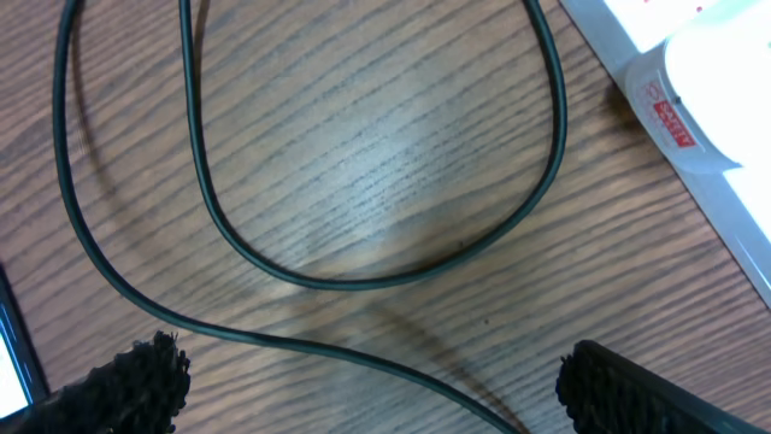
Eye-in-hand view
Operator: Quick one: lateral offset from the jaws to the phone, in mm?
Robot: Left: 167 millimeters
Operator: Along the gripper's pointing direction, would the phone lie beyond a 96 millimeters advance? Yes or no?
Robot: No
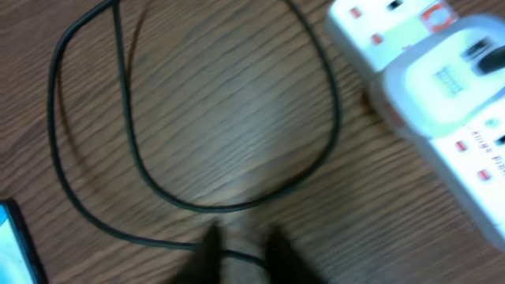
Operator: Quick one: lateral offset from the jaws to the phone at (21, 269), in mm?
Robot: Left: 181 millimeters
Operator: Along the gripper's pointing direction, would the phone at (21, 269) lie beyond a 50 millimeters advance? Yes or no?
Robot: Yes
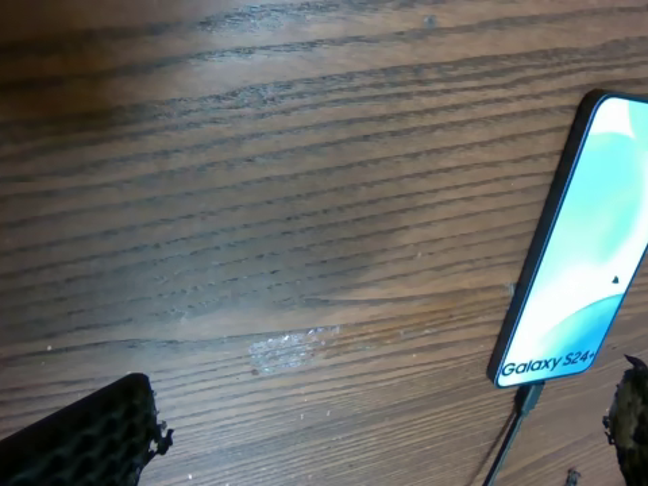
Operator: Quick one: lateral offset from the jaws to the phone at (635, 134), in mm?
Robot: Right: 116 millimeters
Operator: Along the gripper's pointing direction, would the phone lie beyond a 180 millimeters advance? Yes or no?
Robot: No
